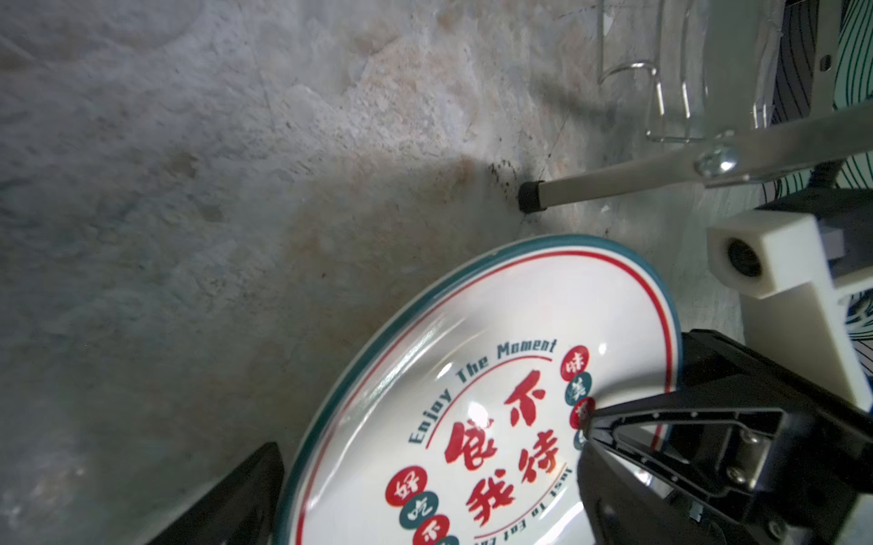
- Tell me how far into the scene the lettered plate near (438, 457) sits, measured from the camera.
- Approximately 0.123 meters
- Exercise: find the lateral displacement from the fingertips to the lettered plate.
- Right 0.004 meters
